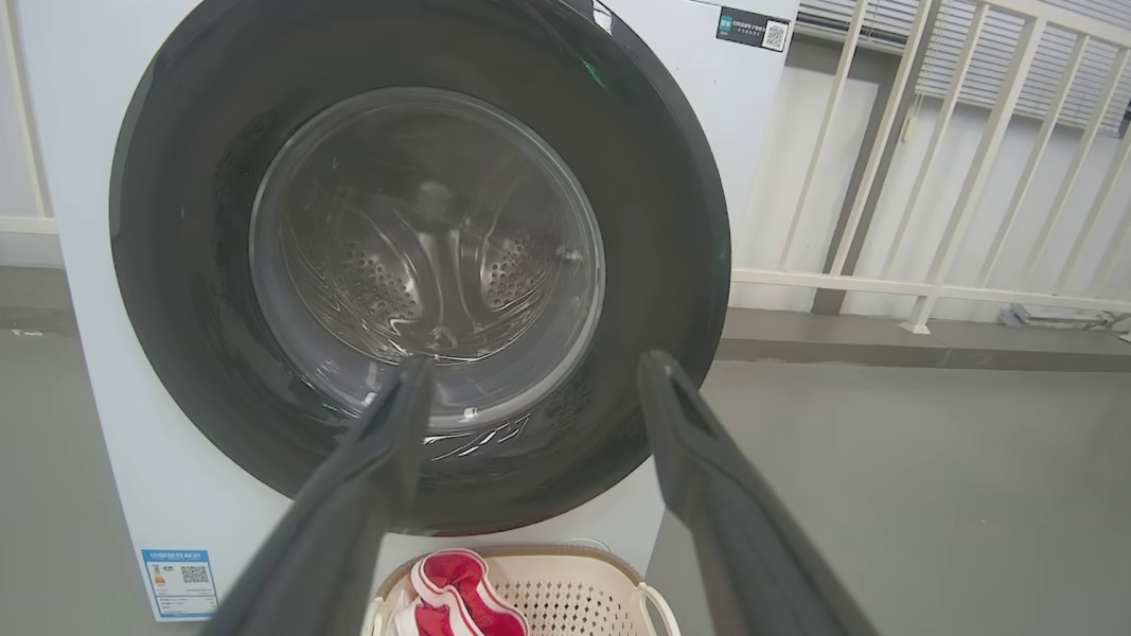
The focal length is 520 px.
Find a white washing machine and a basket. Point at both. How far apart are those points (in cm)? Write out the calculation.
White washing machine: at (401, 119), depth ≈ 42.2 cm
Basket: at (580, 594), depth ≈ 59.1 cm
Offset across the image ≈ 51.9 cm
Depth offset = 59.1 - 42.2 = 16.9 cm
Distance = √(offset across the image² + depth offset²) = √(51.9² + 16.9²) = 54.6 cm
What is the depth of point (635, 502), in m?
0.605
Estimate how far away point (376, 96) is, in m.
0.398
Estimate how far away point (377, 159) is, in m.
0.454
